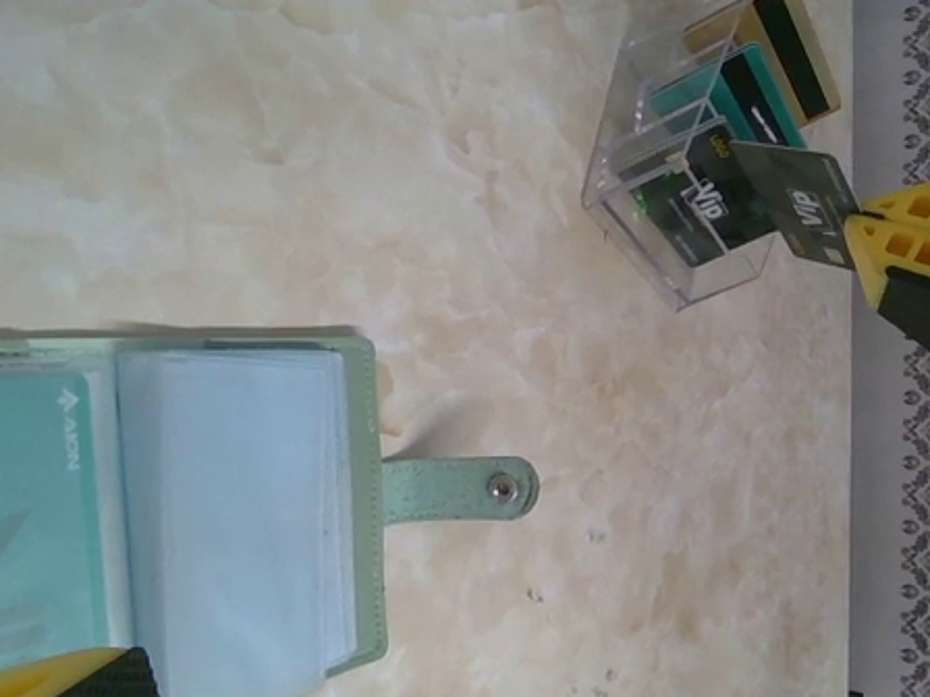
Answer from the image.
<question>To move the card holder at (x=243, y=515) to the centre of the picture, should it be slid right or left?</question>
<answer>Right</answer>
<question>To push the card holder at (x=243, y=515) off the farther of the photo's left and right edges, which side of it do I poke, left or right?</question>
<answer>Left</answer>
